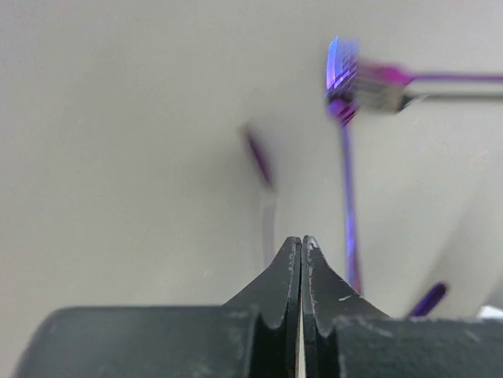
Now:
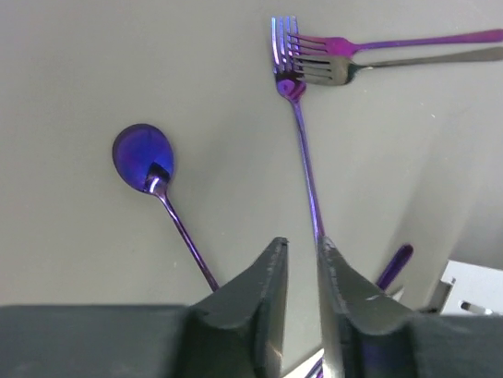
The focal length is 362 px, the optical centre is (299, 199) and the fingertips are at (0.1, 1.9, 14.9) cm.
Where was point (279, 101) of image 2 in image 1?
[328, 122]
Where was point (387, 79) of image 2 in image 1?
[440, 112]
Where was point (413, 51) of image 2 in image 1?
[472, 86]
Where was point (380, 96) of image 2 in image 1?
[431, 128]
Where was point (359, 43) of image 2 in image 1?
[418, 72]
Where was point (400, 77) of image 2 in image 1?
[454, 110]
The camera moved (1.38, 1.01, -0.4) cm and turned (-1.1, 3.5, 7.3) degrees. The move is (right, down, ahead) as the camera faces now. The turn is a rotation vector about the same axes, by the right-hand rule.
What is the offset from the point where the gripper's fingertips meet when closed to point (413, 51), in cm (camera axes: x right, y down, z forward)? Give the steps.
In image 1: (472, 86)
Lens distortion: small
With the camera's turn undone = (472, 86) rotated by (1.1, -3.5, -7.3) degrees = (431, 62)
Shift in x = 431 - 413 = 18 px
Pixels from centre = 431 - 299 = 132 px
Depth = (focal length * move right - pixels from centre * move ahead) / shift = (362 * 1.38 - 132 * (-0.4)) / 18 = (499.56 - (-52.8)) / 18 = 552.36 / 18 = 30.7 cm
Right of the camera ≈ 9.8 cm
Down from the camera ≈ -12.7 cm
From the fingertips = (right, down, depth) - fingertips = (9.8, -12.7, 30.7) - (0.1, 1.9, 14.9) = (9.7, -14.6, 15.8) cm
Would the fingertips close on that exact spot? no
